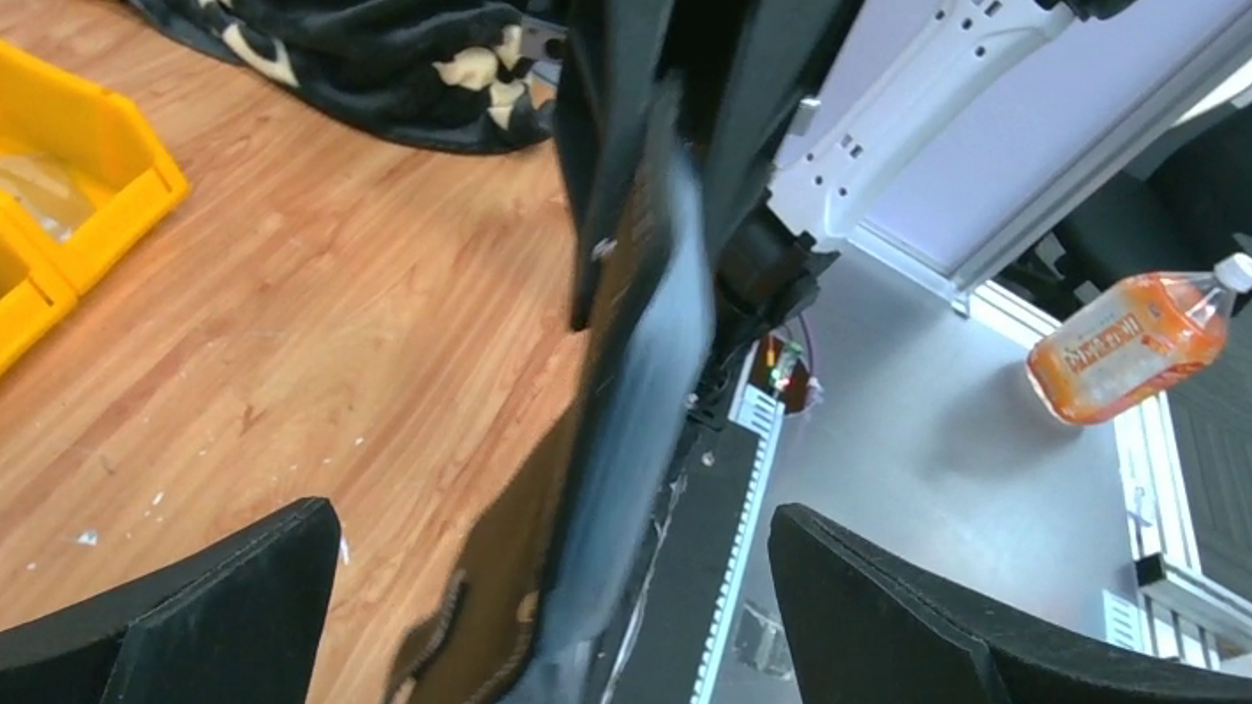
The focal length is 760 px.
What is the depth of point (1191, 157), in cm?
221.1
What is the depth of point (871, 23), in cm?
74.8
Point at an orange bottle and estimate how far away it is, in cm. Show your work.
Location: (1145, 336)
Edge pixels: (1123, 280), (1176, 382)
Size in pixels = sqrt((1176 - 1123)**2 + (382 - 280)**2) = 115 px
Actual size ~ 10.7 cm
Depth = focal length * actual size / size in pixels = 760 * 10.7 / 115 = 70.7 cm
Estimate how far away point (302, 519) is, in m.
0.137
